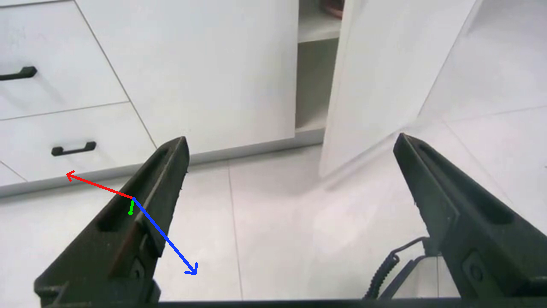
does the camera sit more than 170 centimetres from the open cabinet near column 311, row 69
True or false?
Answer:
false
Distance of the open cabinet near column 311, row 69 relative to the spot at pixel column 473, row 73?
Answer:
75.4 centimetres
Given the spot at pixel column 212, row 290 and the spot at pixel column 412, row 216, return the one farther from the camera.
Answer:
the spot at pixel column 412, row 216
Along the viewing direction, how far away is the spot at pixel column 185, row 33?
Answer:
55.1 centimetres
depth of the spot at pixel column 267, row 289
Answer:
69.1 centimetres
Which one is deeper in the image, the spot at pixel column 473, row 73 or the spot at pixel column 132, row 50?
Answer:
the spot at pixel column 473, row 73
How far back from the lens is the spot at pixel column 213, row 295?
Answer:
68.4 centimetres
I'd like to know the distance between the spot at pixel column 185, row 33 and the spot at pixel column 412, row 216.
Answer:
74.5 centimetres
